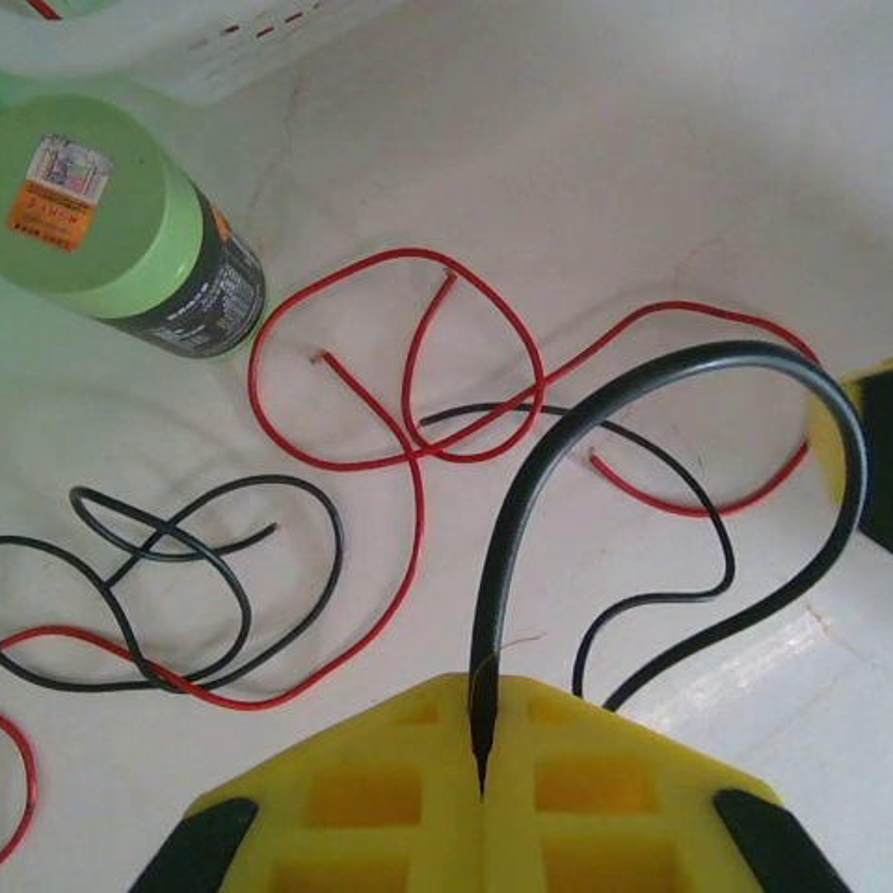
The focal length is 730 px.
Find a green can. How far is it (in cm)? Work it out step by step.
Position in the image: (82, 213)
Edge pixels: (80, 314), (157, 142)
Size in the image = sqrt((157 - 80)^2 + (314 - 142)^2) = 188 px
Actual size: about 4.7 cm
Distance = focal length * actual size / size in the image = 730 * 4.7 / 188 = 18.2 cm
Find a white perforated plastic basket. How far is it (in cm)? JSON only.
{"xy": [147, 38], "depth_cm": 17.8}
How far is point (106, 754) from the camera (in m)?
0.27
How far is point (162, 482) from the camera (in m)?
0.28
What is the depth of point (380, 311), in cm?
28.1
